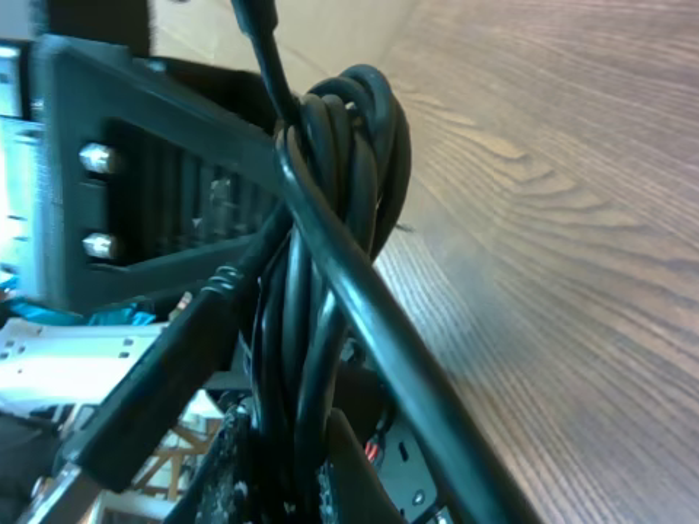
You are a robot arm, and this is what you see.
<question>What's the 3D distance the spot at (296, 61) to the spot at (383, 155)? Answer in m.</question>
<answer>0.741 metres</answer>
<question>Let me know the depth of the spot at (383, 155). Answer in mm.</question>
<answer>96 millimetres</answer>
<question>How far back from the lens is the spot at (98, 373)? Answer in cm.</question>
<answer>31.5 centimetres</answer>
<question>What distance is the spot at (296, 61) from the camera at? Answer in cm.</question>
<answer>76.4 centimetres</answer>
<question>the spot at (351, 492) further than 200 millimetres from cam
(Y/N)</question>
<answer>N</answer>
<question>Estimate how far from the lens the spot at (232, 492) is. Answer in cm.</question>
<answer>6.1 centimetres</answer>
